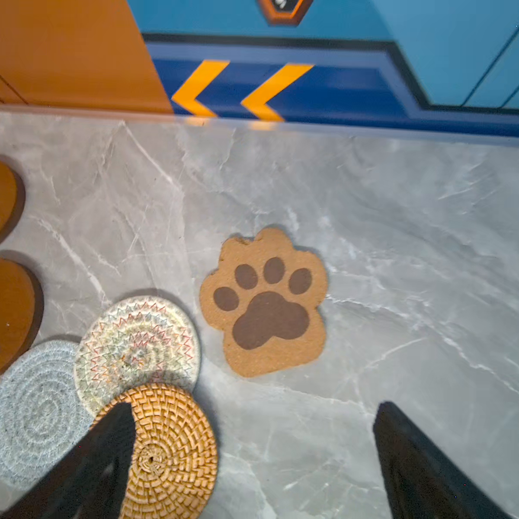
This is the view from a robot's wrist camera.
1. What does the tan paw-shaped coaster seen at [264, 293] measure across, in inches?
~4.5 inches
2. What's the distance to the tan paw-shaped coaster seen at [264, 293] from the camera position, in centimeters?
~26.7 centimeters
